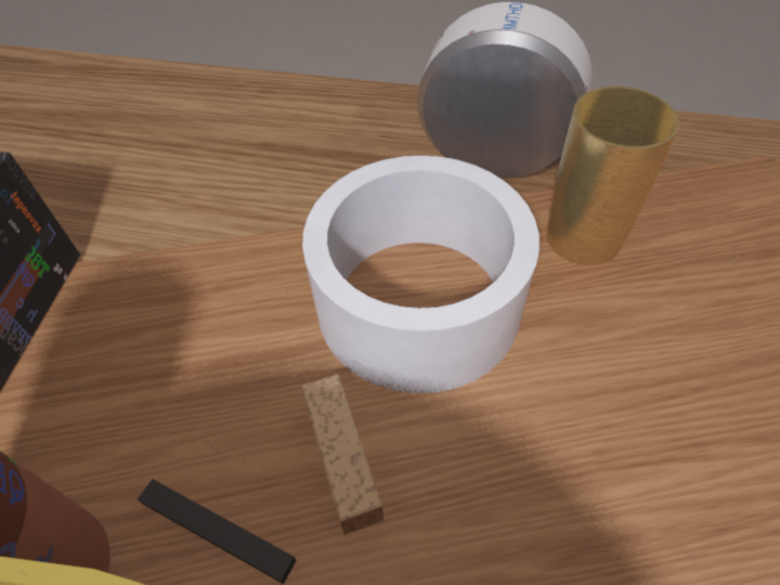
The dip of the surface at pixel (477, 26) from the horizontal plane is 23 deg.
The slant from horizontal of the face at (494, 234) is 90 deg.
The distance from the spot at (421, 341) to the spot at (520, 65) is 140 mm.
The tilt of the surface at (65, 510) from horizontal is 90 deg.
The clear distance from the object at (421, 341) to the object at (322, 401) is 11 mm.
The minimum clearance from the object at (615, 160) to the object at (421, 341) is 25 mm.
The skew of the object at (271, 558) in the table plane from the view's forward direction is 62 deg.
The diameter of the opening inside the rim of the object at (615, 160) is 39 mm.
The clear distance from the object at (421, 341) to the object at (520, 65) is 43 mm.
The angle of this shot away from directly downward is 37 deg.
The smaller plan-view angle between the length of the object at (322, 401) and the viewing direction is 17 deg.
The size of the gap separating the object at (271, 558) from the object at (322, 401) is 19 mm.
